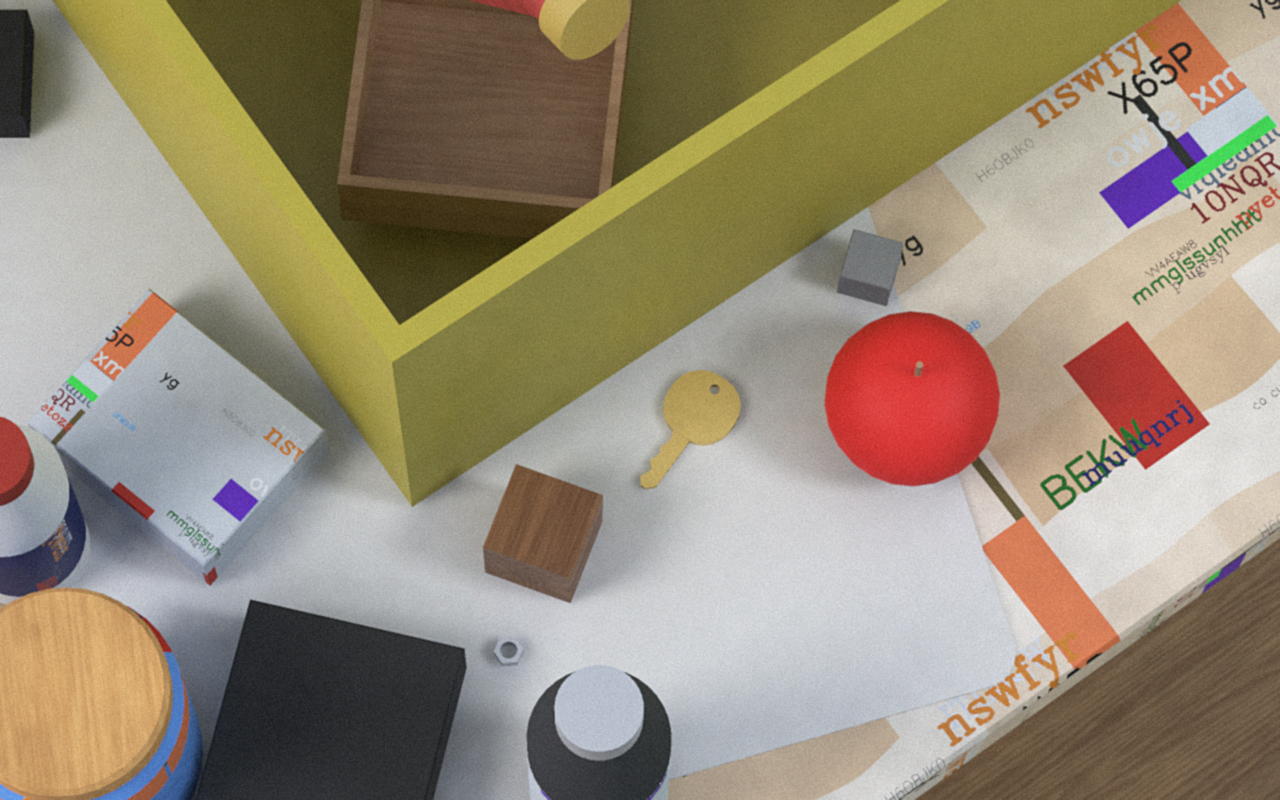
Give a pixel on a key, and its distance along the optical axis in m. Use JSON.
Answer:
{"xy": [694, 419], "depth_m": 1.634}

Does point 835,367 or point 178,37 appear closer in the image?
point 178,37

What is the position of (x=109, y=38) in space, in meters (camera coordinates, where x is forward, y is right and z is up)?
(1.609, -0.197, 0.134)

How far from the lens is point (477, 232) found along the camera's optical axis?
162.7 cm

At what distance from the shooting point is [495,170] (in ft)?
5.36

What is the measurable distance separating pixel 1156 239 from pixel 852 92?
0.19 m

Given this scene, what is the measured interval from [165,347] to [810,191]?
24.7cm

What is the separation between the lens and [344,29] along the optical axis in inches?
66.21

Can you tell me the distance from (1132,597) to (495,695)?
0.24 meters

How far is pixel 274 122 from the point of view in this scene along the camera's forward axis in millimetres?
1669

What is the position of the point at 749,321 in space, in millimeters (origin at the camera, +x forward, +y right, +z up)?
(1649, 42, 30)

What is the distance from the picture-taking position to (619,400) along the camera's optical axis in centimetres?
163.9

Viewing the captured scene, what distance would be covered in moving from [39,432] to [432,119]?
0.19m

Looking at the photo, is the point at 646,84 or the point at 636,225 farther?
the point at 646,84

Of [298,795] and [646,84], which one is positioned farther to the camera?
[646,84]

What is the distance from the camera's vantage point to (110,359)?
161.2 centimetres

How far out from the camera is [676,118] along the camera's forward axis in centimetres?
167.1

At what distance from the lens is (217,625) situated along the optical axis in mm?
1610

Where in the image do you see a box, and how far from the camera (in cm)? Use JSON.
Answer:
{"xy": [180, 436], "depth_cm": 160.3}
